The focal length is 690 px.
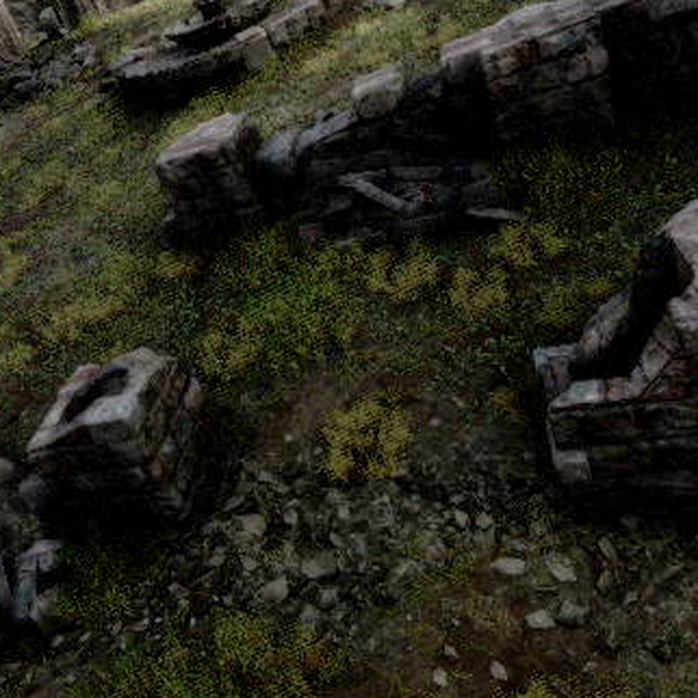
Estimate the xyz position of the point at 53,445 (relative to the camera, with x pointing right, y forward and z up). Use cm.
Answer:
(-281, 621, -91)

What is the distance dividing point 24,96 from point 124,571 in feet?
64.7

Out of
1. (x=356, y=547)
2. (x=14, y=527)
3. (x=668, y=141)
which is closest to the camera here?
(x=356, y=547)

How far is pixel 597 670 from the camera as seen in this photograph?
5.15 metres

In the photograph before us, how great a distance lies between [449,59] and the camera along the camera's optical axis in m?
8.94

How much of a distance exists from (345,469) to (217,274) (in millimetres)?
4429

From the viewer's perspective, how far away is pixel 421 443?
267 inches

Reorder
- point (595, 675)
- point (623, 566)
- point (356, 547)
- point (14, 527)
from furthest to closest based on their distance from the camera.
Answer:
point (14, 527) > point (356, 547) > point (623, 566) > point (595, 675)

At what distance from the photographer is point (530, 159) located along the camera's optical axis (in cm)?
933

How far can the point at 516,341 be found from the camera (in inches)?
291

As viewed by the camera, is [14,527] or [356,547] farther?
[14,527]

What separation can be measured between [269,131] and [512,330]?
726 cm

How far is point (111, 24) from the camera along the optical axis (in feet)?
80.4

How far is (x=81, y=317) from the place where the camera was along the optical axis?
33.1 feet

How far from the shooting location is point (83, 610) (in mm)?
6088

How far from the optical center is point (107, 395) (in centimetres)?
652

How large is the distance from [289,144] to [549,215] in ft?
12.1

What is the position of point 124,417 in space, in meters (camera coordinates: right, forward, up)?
(-1.99, 5.88, -0.59)

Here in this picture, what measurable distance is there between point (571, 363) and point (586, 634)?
2.10 metres

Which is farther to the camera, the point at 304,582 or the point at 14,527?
the point at 14,527

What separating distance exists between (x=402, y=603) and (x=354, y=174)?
580 cm

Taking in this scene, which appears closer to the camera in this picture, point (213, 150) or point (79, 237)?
point (213, 150)

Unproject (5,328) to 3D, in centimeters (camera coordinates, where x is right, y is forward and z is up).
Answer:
(-576, 1075, 35)
